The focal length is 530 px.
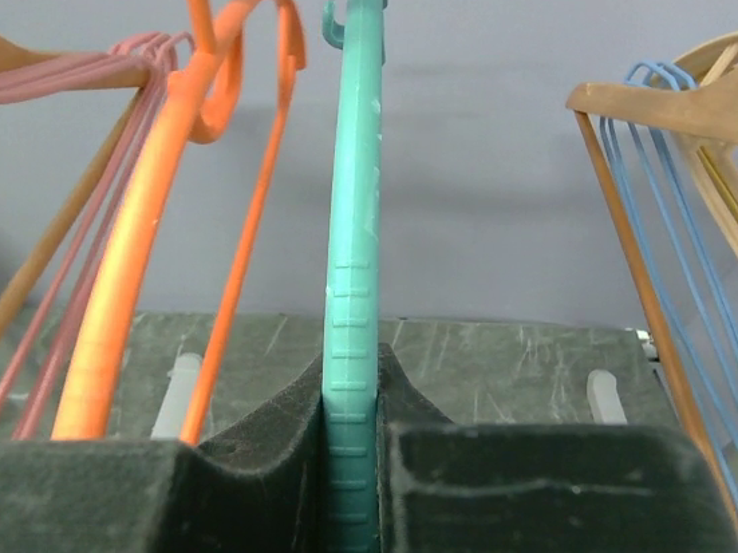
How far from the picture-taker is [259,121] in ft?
1.657

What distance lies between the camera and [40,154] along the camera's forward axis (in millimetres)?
517

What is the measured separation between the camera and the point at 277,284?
663 mm

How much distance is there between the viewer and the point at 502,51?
44.9 cm

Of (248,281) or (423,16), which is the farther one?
(248,281)

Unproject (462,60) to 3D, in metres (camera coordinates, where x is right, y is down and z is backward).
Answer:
(0.081, -0.186, -0.455)

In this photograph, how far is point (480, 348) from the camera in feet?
2.209

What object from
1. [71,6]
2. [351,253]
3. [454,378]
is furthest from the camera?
[454,378]

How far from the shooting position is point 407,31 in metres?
0.438

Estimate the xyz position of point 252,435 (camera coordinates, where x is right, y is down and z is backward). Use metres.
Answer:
(-0.018, 0.024, -0.080)

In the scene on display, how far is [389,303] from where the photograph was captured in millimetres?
687

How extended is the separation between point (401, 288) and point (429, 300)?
0.142ft

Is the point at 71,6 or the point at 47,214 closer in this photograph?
the point at 71,6

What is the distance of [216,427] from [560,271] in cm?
44.4

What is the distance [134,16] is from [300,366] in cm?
39.5

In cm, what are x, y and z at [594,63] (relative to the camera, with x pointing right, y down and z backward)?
(19.6, -18.5, -45.4)

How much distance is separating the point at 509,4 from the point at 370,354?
407 mm

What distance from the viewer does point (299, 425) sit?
84 millimetres

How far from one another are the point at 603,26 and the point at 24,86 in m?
0.417

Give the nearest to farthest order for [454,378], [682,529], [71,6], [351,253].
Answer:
[682,529], [351,253], [71,6], [454,378]

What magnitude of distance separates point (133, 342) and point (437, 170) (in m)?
0.417

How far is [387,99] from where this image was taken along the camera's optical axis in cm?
48.4
